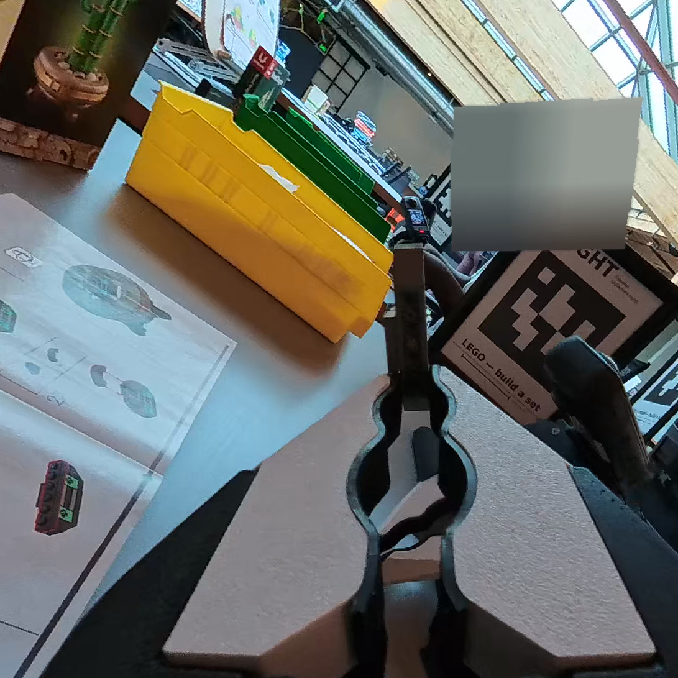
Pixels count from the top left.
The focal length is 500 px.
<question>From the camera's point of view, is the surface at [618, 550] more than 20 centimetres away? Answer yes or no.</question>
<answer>No.</answer>
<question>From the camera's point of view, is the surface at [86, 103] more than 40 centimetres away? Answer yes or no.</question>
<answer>Yes.</answer>
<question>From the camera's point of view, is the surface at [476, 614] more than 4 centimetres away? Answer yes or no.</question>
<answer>Yes.</answer>
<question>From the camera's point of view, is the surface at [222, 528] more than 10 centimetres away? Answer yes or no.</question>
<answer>No.</answer>
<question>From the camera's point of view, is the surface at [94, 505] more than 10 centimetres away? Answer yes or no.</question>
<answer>Yes.</answer>
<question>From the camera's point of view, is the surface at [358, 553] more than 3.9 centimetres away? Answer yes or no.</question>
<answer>Yes.</answer>
